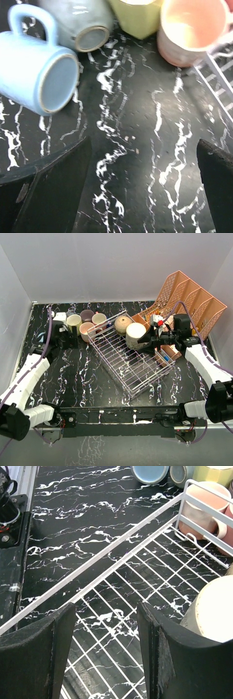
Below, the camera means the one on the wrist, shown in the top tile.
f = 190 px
(1) Operator check: the light blue mug at (38, 73) left or right of TCP?
Solution: left
(2) For this image, determine the depth of the light blue mug at (38, 73). Use mm.
Solution: 228 mm
